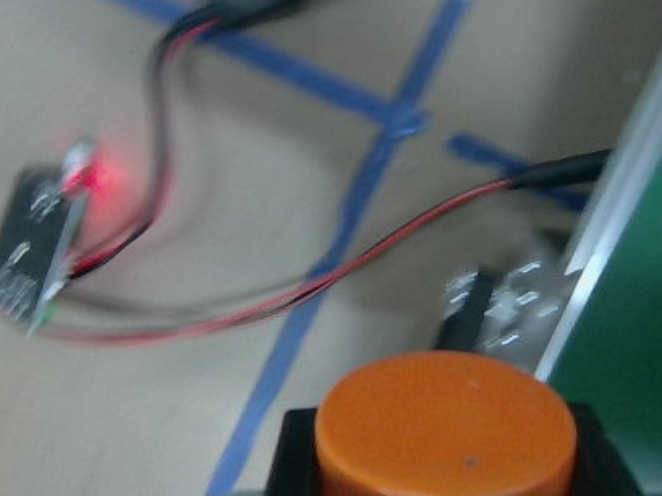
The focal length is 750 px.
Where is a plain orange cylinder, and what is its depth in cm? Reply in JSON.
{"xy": [445, 448], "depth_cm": 13.0}
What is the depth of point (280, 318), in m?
0.301
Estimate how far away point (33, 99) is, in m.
0.282
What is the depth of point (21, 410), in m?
0.304
